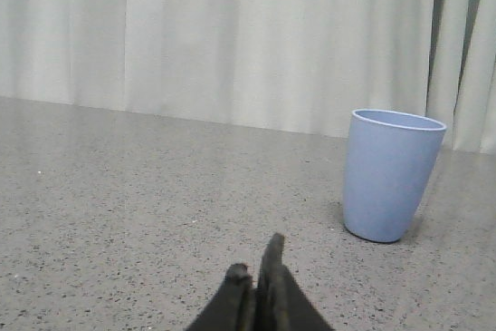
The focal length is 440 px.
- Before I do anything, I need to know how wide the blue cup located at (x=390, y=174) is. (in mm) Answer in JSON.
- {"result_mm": 69}
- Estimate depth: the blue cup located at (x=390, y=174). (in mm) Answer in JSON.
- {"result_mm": 360}
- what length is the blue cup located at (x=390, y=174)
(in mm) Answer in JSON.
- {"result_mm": 122}
